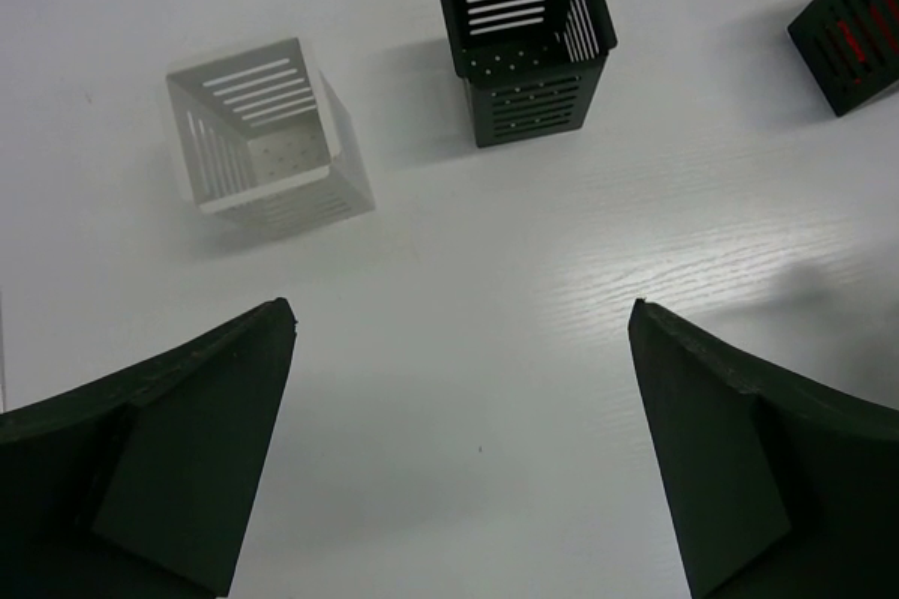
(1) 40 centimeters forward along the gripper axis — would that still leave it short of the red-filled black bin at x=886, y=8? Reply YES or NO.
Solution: NO
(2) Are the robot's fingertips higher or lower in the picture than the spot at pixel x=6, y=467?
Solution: higher
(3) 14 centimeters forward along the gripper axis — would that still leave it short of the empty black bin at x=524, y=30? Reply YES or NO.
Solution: YES
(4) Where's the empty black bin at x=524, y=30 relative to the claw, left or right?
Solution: right
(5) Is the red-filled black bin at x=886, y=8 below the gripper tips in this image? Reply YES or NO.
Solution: NO
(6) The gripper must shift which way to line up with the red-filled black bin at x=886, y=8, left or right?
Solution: right
